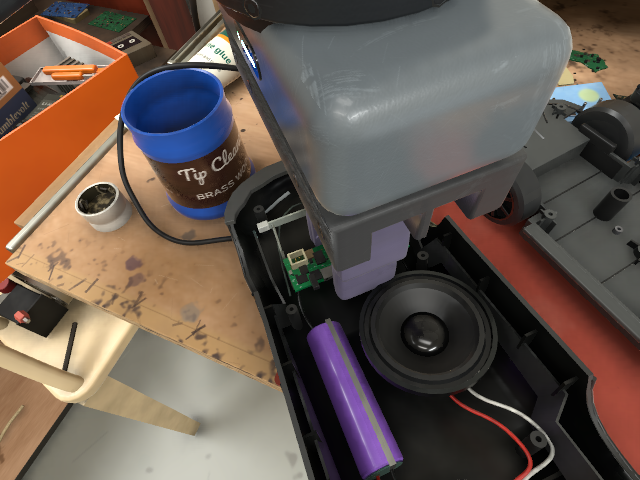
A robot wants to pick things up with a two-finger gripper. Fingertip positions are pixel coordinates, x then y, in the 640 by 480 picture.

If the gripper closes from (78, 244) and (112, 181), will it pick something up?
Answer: Yes

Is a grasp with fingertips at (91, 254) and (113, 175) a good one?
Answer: Yes

